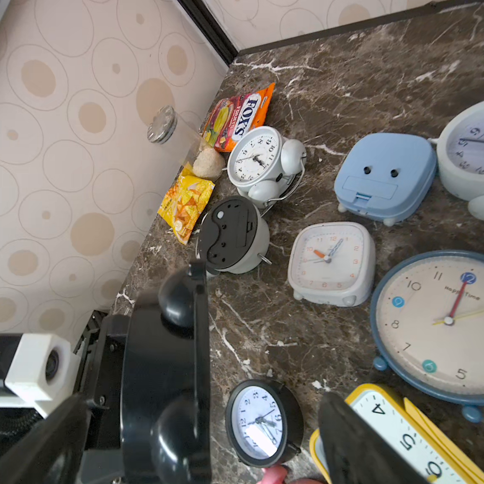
| fingertip-to-white square clock seen at [332, 260] distance | 29.1 centimetres. |
| the round blue-rimmed clock seen at [463, 321] ahead of fingertips along the gripper's pointing direction | 13.3 centimetres. |
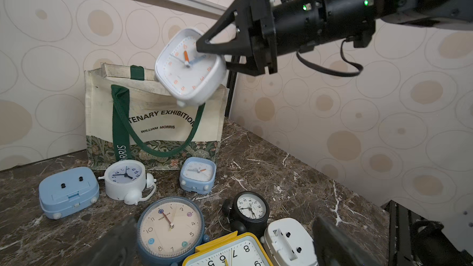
| fingertip-to-pale grey-blue alarm clock seen at [197, 174] distance | 39.0 centimetres. |
| the round blue clock seen at [171, 221] ahead of fingertips along the gripper's pointing direction | 16.9 centimetres. |
